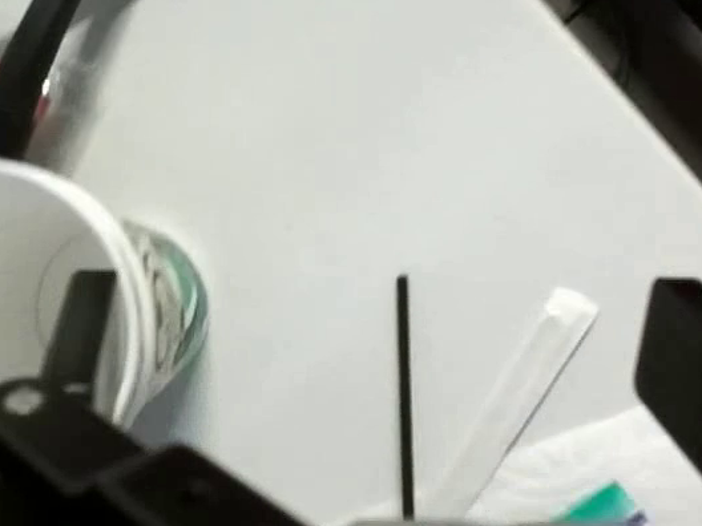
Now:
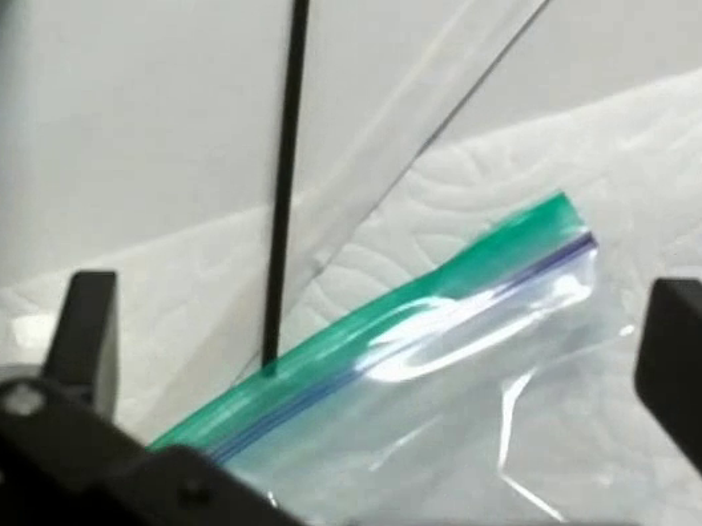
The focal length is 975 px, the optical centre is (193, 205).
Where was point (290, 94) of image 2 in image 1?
[404, 417]
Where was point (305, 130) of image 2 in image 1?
[417, 442]
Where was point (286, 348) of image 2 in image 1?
out of view
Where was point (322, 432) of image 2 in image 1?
out of view
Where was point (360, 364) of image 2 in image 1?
out of view
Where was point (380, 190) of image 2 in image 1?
[479, 484]
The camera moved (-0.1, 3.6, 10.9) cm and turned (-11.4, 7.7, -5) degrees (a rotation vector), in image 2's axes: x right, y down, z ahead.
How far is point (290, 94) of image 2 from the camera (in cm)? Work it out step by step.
In image 1: (404, 417)
Lens distortion: small
Without the rotation = (404, 417) rotated by (11.4, -7.7, 5) degrees = (256, 229)
Parallax in y = 229 - 94 = 135 px
Pixels from centre = 229 - 205 = 24 px
Depth = (focal length * move down - pixels from centre * move ahead) / parallax = (975 * 3.6 - 24 * 10.9) / 135 = (3510 - 261.6) / 135 = 3248.4 / 135 = 24.1 cm
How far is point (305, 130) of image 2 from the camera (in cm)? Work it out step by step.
In image 1: (417, 442)
Lens distortion: small
Without the rotation = (417, 442) rotated by (11.4, -7.7, 5) degrees = (266, 253)
Parallax in y = 253 - 130 = 123 px
Pixels from centre = 253 - 205 = 48 px
Depth = (focal length * move down - pixels from centre * move ahead) / parallax = (975 * 3.6 - 48 * 10.9) / 123 = (3510 - 523.2) / 123 = 2986.8 / 123 = 24.3 cm
